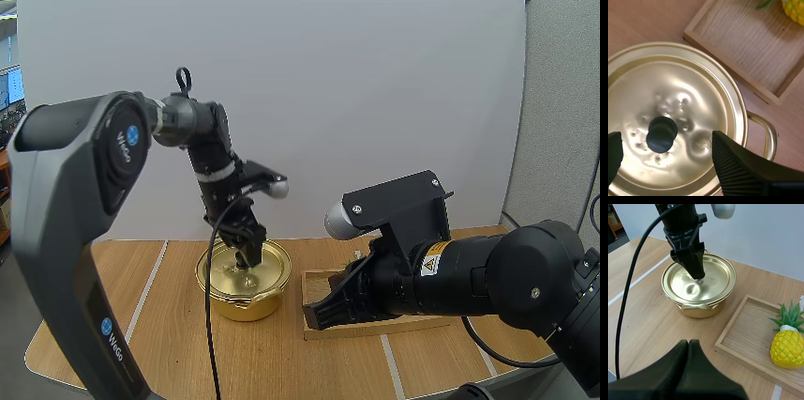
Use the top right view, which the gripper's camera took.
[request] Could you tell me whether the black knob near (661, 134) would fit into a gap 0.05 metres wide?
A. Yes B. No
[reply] A.
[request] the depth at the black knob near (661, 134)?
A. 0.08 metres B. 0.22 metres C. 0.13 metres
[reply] C.
